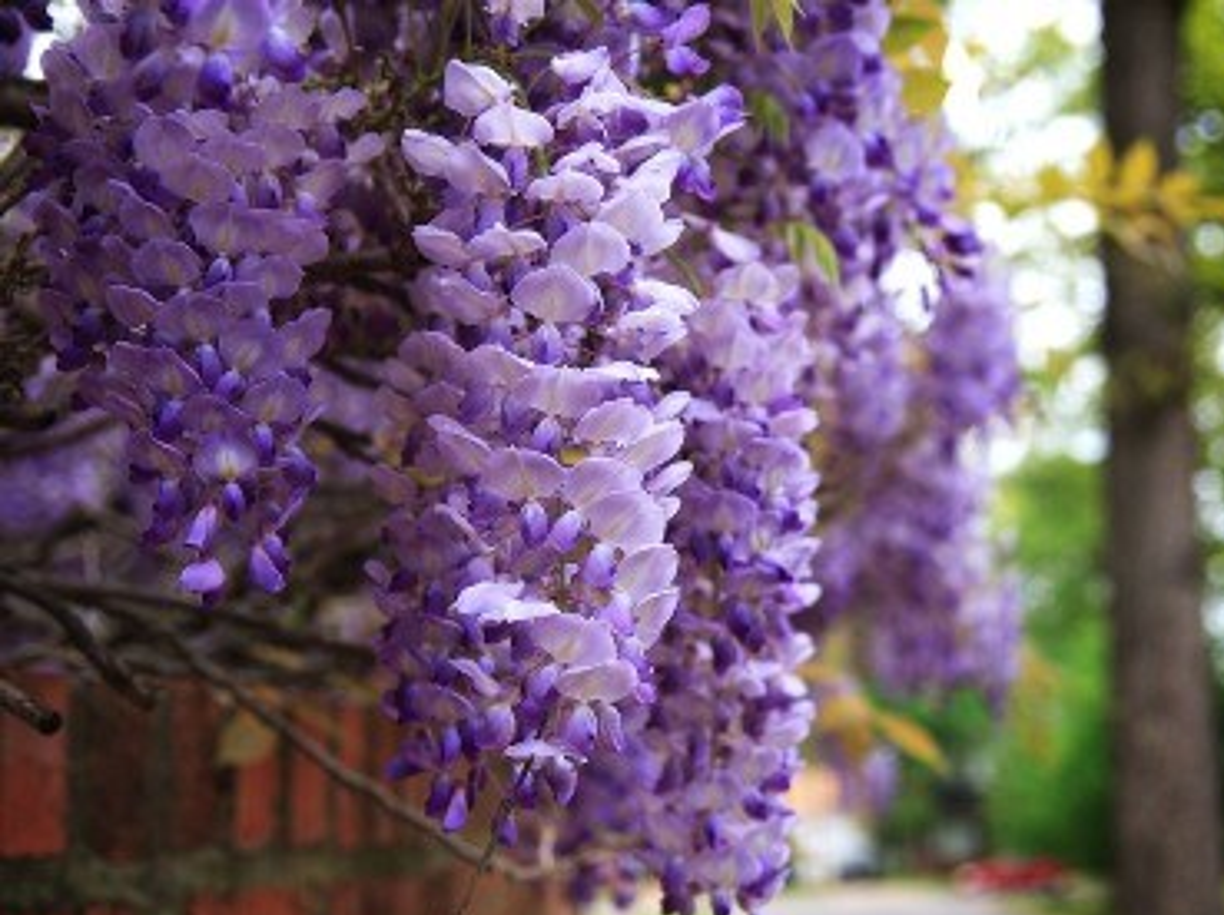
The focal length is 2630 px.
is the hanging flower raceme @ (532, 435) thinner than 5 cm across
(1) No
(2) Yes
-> (1)
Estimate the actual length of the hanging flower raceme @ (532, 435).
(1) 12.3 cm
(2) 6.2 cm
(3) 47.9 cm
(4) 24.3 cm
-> (4)
